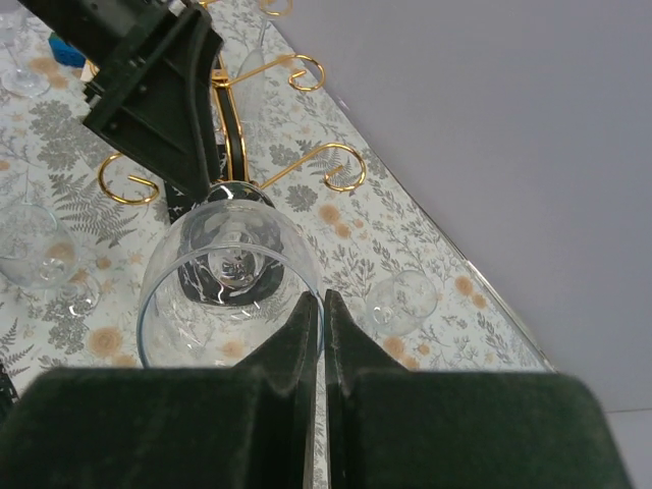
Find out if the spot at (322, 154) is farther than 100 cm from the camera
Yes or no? no
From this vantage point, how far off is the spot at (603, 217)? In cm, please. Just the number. 57.1
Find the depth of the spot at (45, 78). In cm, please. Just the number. 68.0
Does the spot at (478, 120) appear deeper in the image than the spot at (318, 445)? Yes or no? yes
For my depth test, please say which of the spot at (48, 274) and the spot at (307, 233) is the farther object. spot at (307, 233)
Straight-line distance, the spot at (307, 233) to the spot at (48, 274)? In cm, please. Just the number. 39.1
